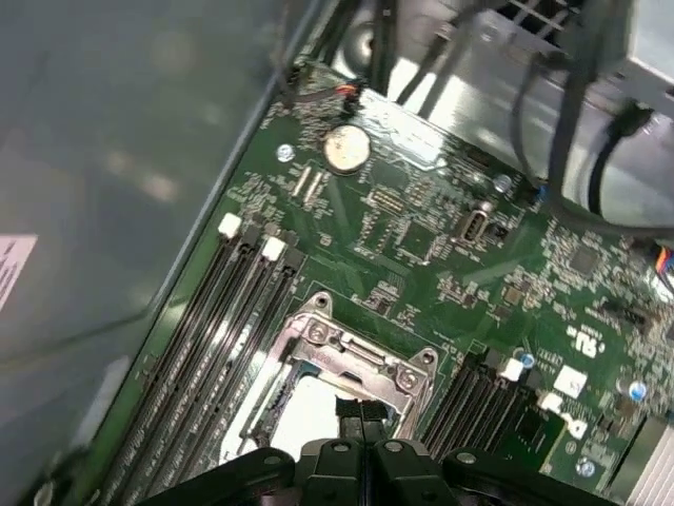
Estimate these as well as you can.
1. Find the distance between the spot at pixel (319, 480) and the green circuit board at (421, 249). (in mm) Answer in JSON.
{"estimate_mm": 128}
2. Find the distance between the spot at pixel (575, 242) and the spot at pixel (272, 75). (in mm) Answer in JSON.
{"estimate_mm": 160}
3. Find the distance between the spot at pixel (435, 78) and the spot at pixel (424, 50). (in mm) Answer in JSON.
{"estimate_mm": 15}
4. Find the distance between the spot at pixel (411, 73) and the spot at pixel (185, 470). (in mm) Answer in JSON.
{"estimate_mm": 222}
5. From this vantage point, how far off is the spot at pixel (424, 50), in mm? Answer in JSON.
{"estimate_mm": 208}
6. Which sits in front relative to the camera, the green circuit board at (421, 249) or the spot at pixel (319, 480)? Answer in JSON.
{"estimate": "spot at pixel (319, 480)"}
